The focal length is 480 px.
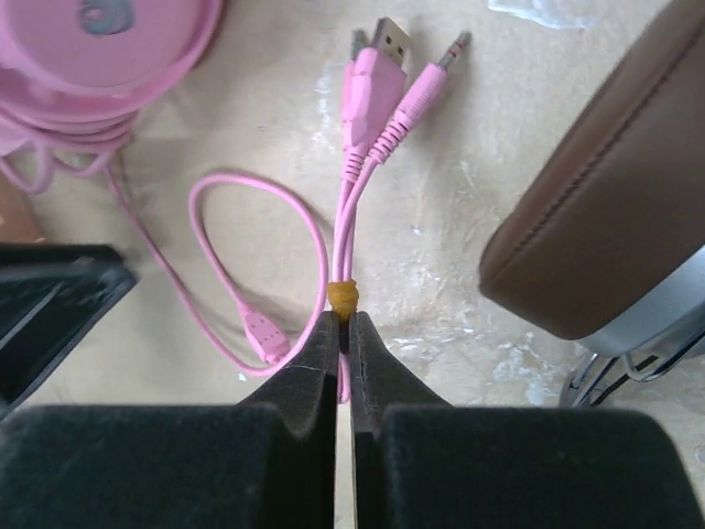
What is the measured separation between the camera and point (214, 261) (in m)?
0.247

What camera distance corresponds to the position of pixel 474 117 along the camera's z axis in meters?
0.156

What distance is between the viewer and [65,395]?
0.416m

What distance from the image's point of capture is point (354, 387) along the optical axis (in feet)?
0.288

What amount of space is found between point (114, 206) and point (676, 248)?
11.16 inches

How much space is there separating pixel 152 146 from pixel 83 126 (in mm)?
65

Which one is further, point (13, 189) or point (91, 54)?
point (13, 189)

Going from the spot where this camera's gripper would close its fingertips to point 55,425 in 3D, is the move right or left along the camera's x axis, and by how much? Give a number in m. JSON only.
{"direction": "left", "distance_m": 0.019}

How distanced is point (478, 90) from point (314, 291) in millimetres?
110

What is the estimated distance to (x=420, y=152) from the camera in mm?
170

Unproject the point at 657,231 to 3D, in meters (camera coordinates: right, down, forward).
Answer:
(0.050, -0.005, 0.078)

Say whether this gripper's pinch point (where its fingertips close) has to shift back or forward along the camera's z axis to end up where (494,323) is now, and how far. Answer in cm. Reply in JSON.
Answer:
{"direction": "forward", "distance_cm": 2.6}

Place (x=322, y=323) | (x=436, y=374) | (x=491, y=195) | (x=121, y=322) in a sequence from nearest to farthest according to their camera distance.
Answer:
(x=322, y=323) → (x=491, y=195) → (x=436, y=374) → (x=121, y=322)

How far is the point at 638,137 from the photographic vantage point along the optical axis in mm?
73

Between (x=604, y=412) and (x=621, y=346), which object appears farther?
(x=621, y=346)

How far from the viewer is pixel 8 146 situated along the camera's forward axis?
0.712 feet

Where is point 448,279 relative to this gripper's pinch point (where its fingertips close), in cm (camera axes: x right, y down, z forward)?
(3.8, -1.2, 3.0)

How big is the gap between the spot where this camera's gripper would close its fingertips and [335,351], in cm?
3.8

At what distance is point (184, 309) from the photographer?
277 mm

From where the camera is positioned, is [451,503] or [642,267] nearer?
[451,503]

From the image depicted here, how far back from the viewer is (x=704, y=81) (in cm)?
6.8

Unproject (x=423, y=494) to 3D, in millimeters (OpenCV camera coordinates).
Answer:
(5, 15, 30)

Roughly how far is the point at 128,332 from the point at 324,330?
0.805 ft

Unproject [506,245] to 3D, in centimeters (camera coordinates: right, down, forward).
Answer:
(3.2, -0.4, 10.0)

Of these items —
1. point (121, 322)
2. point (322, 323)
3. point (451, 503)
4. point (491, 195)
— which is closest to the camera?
point (451, 503)

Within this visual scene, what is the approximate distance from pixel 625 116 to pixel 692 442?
5.13 inches

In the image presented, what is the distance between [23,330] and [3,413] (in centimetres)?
3.7
